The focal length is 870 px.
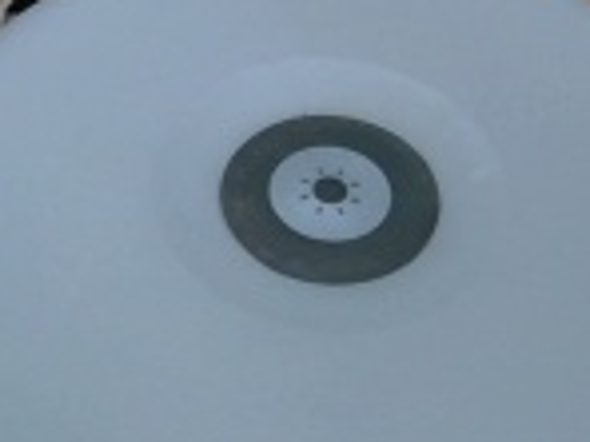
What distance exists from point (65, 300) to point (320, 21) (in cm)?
3.7

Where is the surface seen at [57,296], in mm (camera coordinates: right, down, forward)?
(-17, 5, 63)

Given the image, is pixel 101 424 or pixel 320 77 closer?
pixel 101 424

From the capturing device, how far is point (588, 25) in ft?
0.28

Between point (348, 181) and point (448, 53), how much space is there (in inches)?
0.74

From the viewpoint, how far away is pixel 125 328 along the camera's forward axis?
6.1 centimetres

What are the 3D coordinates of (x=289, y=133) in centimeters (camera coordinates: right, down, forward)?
(-0.1, -0.7, 7.3)

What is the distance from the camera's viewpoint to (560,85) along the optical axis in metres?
0.08

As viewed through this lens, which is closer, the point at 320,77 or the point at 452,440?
the point at 452,440

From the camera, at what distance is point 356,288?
6.4 centimetres

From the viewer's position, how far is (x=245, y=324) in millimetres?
61

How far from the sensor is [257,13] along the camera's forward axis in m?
0.08

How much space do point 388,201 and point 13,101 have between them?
3.4 cm

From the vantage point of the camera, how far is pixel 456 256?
2.60 inches

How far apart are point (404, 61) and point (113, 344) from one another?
0.04m

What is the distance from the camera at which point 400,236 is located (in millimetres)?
67

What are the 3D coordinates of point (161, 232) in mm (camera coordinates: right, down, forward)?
(-10, 1, 66)

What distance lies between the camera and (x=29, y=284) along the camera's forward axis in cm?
6.3
